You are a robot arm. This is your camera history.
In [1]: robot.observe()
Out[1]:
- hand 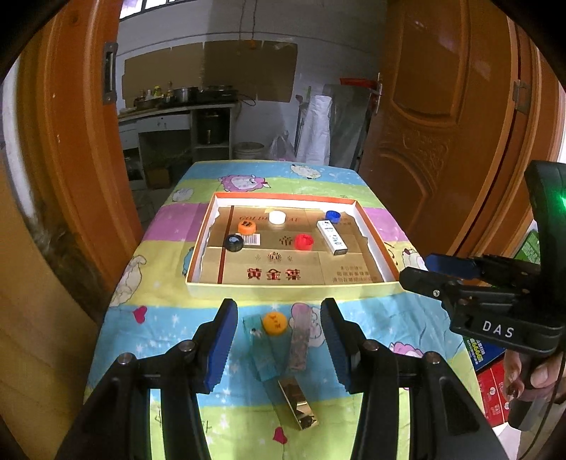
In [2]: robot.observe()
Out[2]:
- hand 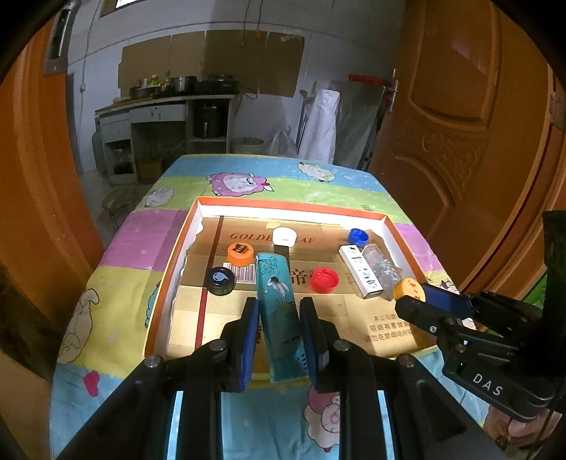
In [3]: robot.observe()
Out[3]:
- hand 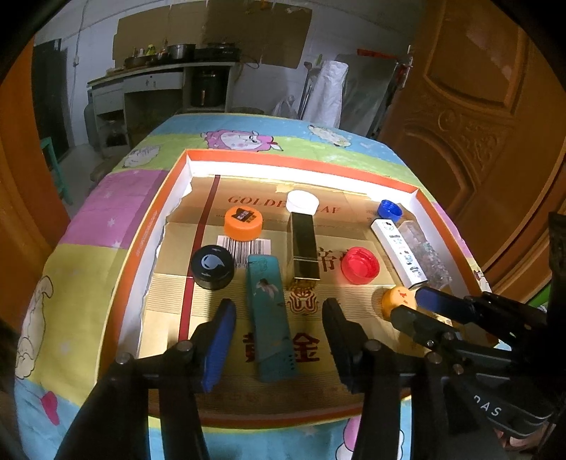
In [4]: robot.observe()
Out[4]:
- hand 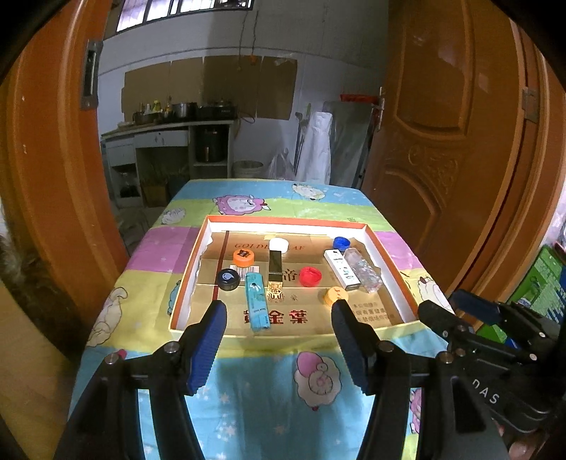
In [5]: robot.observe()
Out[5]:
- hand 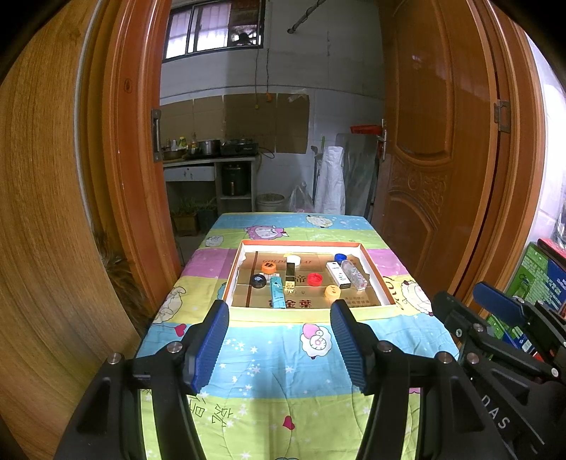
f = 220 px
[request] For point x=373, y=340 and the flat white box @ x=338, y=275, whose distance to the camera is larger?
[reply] The flat white box @ x=338, y=275 is farther.
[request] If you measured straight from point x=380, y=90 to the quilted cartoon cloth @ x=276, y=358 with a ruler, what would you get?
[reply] They're about 271.4 cm apart.
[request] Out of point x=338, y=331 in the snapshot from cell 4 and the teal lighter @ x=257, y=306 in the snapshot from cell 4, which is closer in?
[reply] Point x=338, y=331 in the snapshot from cell 4, by the look of it.
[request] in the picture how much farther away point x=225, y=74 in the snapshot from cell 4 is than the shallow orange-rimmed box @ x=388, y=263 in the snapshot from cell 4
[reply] Something like 119.7 cm.
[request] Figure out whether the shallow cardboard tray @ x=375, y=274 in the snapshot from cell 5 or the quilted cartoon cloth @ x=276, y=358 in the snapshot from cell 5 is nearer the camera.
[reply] The nearer one is the quilted cartoon cloth.
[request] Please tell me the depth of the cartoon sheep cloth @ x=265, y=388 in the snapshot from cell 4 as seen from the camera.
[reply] The cartoon sheep cloth @ x=265, y=388 in the snapshot from cell 4 sits about 18.0 cm away.
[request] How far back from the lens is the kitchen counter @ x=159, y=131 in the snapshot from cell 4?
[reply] I'd estimate 132.1 cm.
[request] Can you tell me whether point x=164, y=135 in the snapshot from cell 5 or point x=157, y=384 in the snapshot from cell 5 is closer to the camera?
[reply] The nearer one is point x=157, y=384 in the snapshot from cell 5.
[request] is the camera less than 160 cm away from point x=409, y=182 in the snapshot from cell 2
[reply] Yes.
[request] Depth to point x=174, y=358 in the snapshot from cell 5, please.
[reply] Close to 6.9 cm.
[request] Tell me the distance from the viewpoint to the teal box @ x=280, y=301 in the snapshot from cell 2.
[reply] Around 12.3 cm.
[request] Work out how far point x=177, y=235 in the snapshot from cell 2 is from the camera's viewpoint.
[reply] I'd say 27.2 cm.
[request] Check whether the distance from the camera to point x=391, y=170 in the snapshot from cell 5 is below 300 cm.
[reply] Yes.
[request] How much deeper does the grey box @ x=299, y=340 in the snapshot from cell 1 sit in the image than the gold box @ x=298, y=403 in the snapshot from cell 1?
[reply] The grey box @ x=299, y=340 in the snapshot from cell 1 is 5.3 cm farther back.
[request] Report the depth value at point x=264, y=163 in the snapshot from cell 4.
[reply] Its depth is about 206.8 cm.
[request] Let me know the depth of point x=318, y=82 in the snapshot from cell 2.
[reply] 160.1 cm from the camera.
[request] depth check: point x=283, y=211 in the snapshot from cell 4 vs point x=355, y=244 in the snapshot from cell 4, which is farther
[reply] Looks like point x=283, y=211 in the snapshot from cell 4.
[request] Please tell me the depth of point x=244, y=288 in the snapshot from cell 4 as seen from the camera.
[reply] Roughly 27.8 cm.
